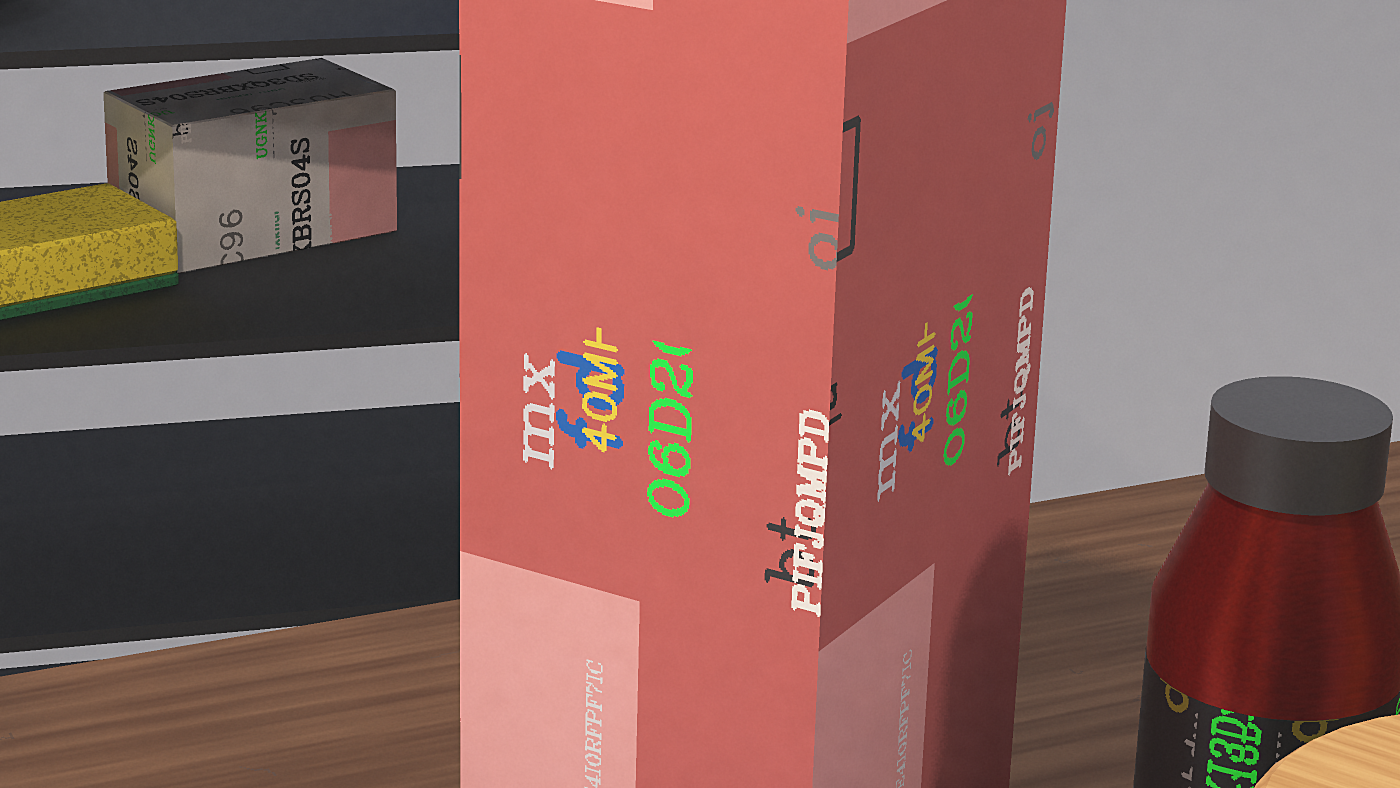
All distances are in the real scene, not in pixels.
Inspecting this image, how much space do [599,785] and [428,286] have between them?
36.83 inches

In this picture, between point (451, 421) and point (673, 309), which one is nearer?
point (673, 309)

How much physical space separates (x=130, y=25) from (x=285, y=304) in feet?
0.501

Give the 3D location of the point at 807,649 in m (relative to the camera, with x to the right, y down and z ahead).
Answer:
(0.017, 0.040, 0.477)

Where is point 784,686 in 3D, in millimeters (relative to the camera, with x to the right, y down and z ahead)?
(14, 47, 482)

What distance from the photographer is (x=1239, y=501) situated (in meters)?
0.499

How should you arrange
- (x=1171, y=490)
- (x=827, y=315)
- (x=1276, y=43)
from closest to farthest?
(x=827, y=315) < (x=1171, y=490) < (x=1276, y=43)

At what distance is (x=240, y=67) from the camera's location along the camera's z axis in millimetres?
3889

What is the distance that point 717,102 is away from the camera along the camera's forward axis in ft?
1.493

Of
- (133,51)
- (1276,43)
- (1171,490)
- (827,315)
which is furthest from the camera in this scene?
(1276,43)

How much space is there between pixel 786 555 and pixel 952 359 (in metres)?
0.048

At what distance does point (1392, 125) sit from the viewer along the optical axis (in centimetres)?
378.2

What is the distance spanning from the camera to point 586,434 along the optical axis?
0.487m

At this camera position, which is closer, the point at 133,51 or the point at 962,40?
the point at 962,40

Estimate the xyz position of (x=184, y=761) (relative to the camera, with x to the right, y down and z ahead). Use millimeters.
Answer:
(-106, 76, 621)

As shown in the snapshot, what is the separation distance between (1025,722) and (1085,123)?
124.34 inches

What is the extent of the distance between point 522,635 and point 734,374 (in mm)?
68

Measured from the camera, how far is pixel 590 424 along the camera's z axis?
0.486 m

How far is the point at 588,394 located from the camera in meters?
0.484

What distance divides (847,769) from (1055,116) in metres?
0.117

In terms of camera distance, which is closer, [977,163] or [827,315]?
[827,315]

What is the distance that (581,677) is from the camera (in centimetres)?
50.3

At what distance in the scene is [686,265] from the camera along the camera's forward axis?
467mm
